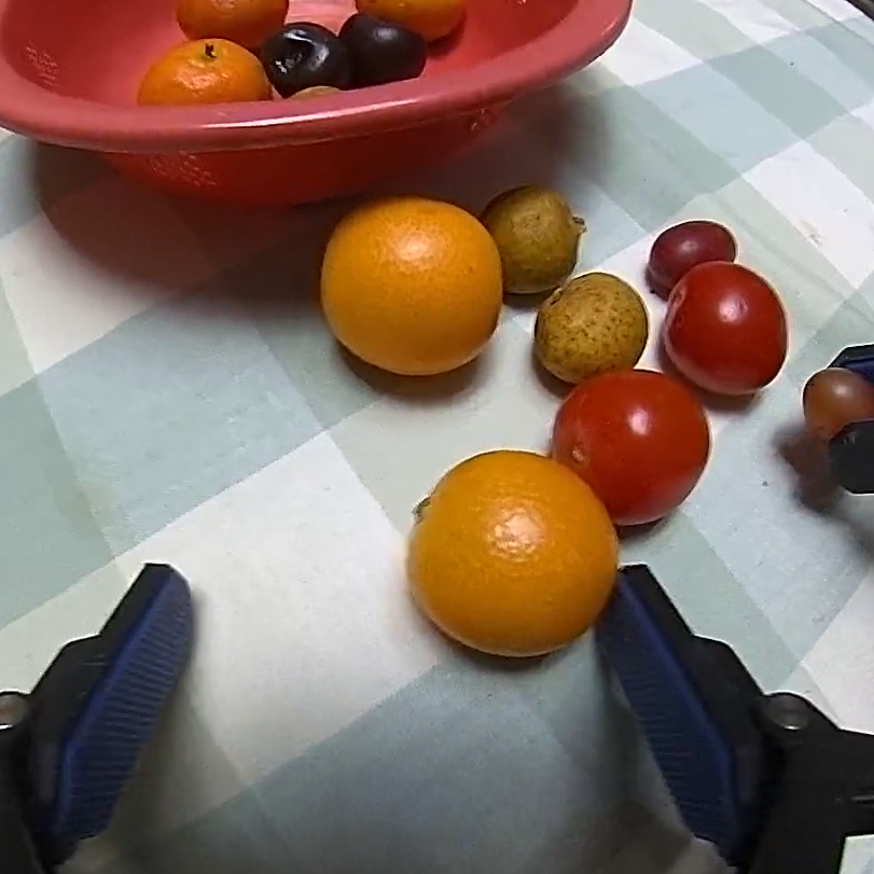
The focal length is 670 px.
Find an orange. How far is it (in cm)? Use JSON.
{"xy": [513, 545], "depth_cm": 10.1}
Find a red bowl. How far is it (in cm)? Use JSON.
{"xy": [58, 39], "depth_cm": 17.2}
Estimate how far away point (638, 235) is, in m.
0.177
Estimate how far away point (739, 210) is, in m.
0.185
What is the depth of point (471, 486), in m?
0.108
